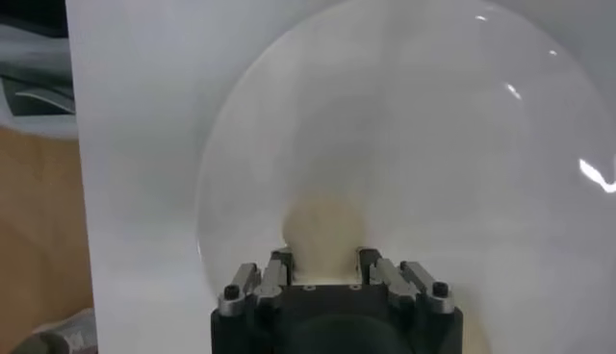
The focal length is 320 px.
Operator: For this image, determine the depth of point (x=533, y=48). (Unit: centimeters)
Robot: 22.6
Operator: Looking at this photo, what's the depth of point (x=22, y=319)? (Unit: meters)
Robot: 0.950
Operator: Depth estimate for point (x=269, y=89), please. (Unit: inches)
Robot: 8.8
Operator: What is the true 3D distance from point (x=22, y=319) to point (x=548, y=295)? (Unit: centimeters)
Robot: 130.9
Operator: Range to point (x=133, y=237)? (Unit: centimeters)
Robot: 24.1
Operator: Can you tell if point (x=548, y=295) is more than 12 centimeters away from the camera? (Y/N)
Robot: Y
